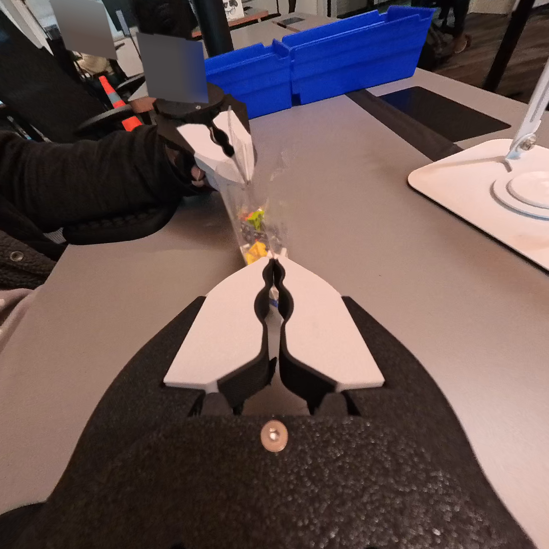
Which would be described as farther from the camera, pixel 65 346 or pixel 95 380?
pixel 65 346

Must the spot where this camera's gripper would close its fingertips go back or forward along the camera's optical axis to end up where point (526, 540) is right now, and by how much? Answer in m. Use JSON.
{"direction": "back", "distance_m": 0.104}

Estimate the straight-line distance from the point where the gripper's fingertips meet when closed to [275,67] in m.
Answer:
0.546

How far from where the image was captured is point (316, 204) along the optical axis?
0.309 m

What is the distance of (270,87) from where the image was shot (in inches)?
20.26

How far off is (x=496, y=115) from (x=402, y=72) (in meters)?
0.270

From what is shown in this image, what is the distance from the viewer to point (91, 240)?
348mm

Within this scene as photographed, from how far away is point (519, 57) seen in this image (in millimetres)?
2313

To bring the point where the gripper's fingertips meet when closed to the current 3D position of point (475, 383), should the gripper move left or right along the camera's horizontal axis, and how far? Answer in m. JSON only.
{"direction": "right", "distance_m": 0.137}

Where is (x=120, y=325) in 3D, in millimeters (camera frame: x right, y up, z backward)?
(-163, -54, -244)

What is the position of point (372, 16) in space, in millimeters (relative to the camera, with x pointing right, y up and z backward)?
(250, 656, -586)

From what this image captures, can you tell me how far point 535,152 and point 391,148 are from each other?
6.49 inches

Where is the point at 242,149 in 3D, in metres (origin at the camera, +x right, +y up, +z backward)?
(-0.031, 0.118, -0.217)

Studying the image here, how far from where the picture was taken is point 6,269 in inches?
11.57

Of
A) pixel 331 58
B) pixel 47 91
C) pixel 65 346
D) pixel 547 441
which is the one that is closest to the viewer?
pixel 547 441

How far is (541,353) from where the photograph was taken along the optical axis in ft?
0.524

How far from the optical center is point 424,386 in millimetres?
63

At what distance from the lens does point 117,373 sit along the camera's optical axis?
21.1 cm

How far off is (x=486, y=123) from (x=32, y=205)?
69.3 cm

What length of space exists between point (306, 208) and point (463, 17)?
4051 millimetres

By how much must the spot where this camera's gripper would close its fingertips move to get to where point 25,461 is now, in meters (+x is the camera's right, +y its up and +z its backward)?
(-0.194, -0.154, -0.035)

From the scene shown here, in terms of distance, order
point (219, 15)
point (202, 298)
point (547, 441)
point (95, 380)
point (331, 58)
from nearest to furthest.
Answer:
point (202, 298), point (547, 441), point (95, 380), point (331, 58), point (219, 15)

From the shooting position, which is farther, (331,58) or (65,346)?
(331,58)

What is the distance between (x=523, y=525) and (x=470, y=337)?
0.101 metres

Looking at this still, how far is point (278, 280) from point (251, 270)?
1.5 cm

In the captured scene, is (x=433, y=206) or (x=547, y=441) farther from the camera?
(x=433, y=206)

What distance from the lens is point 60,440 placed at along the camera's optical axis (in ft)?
0.602
